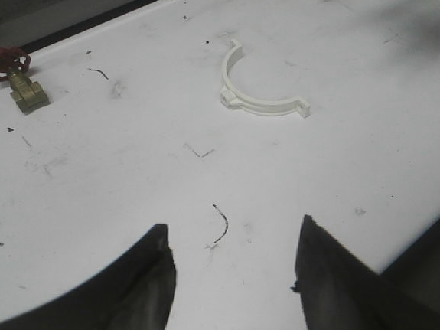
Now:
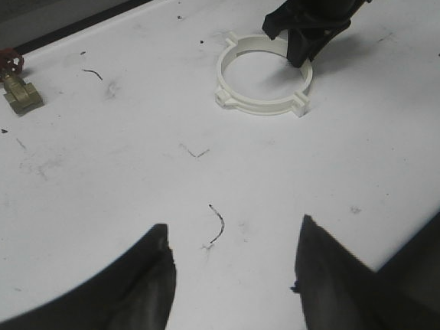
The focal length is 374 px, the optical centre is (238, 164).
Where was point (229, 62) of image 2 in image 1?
[235, 62]
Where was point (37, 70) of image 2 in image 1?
[44, 69]
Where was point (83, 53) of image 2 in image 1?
[88, 52]
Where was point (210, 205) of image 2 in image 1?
[214, 205]
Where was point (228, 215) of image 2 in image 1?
[232, 215]
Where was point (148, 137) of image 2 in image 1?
[153, 136]
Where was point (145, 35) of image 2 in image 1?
[150, 35]
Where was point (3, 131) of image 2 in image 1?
[9, 129]
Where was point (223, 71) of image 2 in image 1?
[229, 71]
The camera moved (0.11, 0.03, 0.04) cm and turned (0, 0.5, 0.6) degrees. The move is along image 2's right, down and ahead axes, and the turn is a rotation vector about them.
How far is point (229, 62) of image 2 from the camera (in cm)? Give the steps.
Match in image 1: (235, 62)
Lens distortion: small
Without the rotation = (235, 62) rotated by (0, -0.5, -0.6) degrees = (231, 62)
Shift in x = 231 - 229 = 2 px, too small to triangulate
Depth by eye ≈ 50.3 cm
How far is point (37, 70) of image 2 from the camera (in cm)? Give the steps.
Match in image 1: (44, 69)
Lens distortion: small
Without the rotation = (44, 69) rotated by (0, -0.5, -0.6) degrees = (39, 71)
Shift in x = 39 - 37 = 2 px, too small to triangulate
Depth by eye ≈ 49.0 cm
